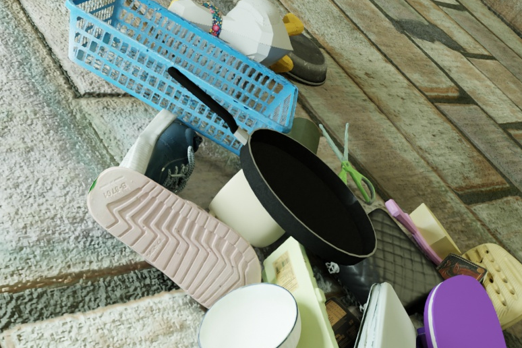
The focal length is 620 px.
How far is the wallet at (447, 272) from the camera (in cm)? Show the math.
Edge pixels: (414, 306), (487, 270)
Physical size across the view ≈ 12.5 cm
Size in the image = √((487 − 414)² + (306 − 270)²) = 81 px
Depth = focal length × physical size / size in the image = 620 × 12.5 / 81 = 95.7 cm
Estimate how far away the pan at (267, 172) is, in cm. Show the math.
Edge pixels: (172, 67), (366, 259)
Physical size across the view ≈ 35.7 cm
Size in the image = √((366 − 172)² + (259 − 67)²) = 273 px
Depth = focal length × physical size / size in the image = 620 × 35.7 / 273 = 81.1 cm
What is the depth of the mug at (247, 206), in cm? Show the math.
Edge pixels: (224, 184), (266, 246)
Physical size across the view ≈ 10.3 cm
Size in the image = √((266 − 224)² + (246 − 184)²) = 75 px
Depth = focal length × physical size / size in the image = 620 × 10.3 / 75 = 85.1 cm
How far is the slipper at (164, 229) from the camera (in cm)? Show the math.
Edge pixels: (100, 173), (244, 286)
Physical size across the view ≈ 21.9 cm
Size in the image = √((244 − 100)² + (286 − 173)²) = 183 px
Depth = focal length × physical size / size in the image = 620 × 21.9 / 183 = 74.2 cm
